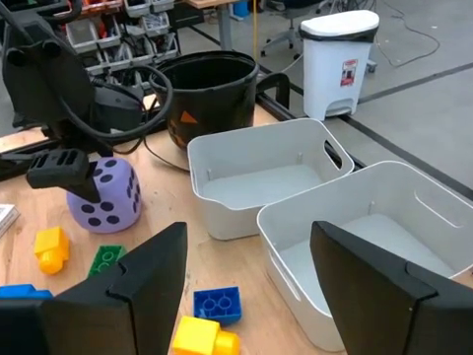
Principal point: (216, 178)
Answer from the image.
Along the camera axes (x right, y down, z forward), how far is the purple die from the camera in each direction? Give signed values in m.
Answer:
(-0.148, 0.050, 0.420)
